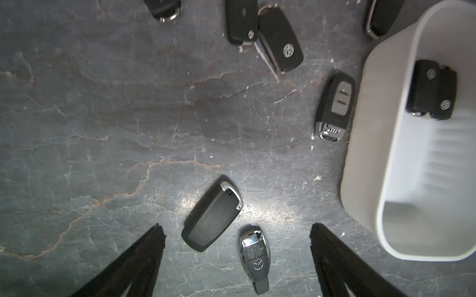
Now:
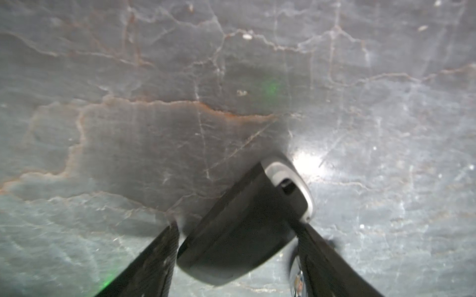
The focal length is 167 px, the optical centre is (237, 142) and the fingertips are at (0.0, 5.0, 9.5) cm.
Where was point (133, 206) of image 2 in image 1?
[161, 210]
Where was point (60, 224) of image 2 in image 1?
[121, 223]
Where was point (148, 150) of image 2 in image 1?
[174, 180]
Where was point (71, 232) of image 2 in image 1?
[124, 228]
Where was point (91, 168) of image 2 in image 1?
[147, 190]
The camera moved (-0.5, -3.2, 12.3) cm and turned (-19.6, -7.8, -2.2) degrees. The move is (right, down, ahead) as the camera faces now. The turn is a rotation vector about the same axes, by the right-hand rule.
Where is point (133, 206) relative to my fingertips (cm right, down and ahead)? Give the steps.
In image 1: (161, 210)
Lens distortion: small
Without the rotation = (161, 210) rotated by (19.6, 7.8, 2.2) degrees = (190, 146)
Parallax in y = 146 − 206 = -60 px
Pixels from centre = 146 − 142 = 4 px
Depth = (focal length × move down − pixels from centre × move ahead) / parallax = (167 × (-3.2) − 4 × 12.3) / (-60) = (-534.4 − 49.2) / (-60) = -583.6 / (-60) = 9.7 cm
Right of the camera ≈ -6.1 cm
Down from the camera ≈ 3.5 cm
From the fingertips = (right, down, depth) − fingertips = (-6.1, 3.5, 9.7) − (0.0, 5.0, 9.5) = (-6.1, -1.5, 0.2) cm
Between the fingers? no
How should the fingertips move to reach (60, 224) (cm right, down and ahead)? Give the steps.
In image 1: (121, 223)
Lens distortion: small
Without the rotation = (121, 223) rotated by (19.6, 7.8, 2.2) degrees = (159, 154)
Parallax in x = 159 − 60 = 99 px
Pixels from centre = 159 − 237 = -78 px
Depth = (focal length × move right − pixels from centre × move ahead) / parallax = (167 × (-0.5) − (-78) × 12.3) / 99 = (-83.5 − (-959.4)) / 99 = 875.9 / 99 = 8.8 cm
Right of the camera ≈ -9.3 cm
Down from the camera ≈ 4.1 cm
From the fingertips = (right, down, depth) − fingertips = (-9.3, 4.1, 8.8) − (0.0, 5.0, 9.5) = (-9.3, -0.9, -0.7) cm
Between the fingers? no
